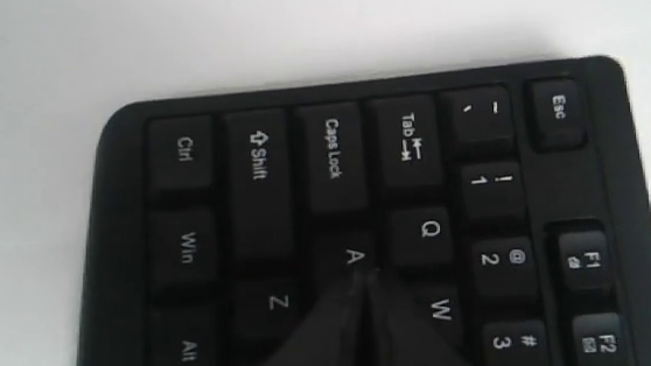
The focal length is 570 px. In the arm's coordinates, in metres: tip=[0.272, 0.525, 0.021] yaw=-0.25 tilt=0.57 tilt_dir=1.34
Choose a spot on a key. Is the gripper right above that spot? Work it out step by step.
Key: at (356, 257)
Spot straight below the gripper: (360, 336)
Offset right in the picture ~ -0.002 m
Offset up in the picture ~ 0.019 m
Picture right, in the arm's axes = (cos(yaw), sin(yaw)) = (cos(-0.25), sin(-0.25)) = (0.969, -0.247)
Picture up, in the arm's axes = (-sin(yaw), cos(yaw)) = (0.247, 0.969)
Move = offset right * picture right + offset up * picture up = -0.002 * (0.969, -0.247) + 0.019 * (0.247, 0.969) = (0.003, 0.019) m
New position = tip + move = (0.272, 0.525) + (0.003, 0.019) = (0.275, 0.544) m
Length of the move = sqrt(0.003**2 + 0.019**2) = 0.019 m
Lined up (within 0.02 m)? 0.019 < 0.02, so yes
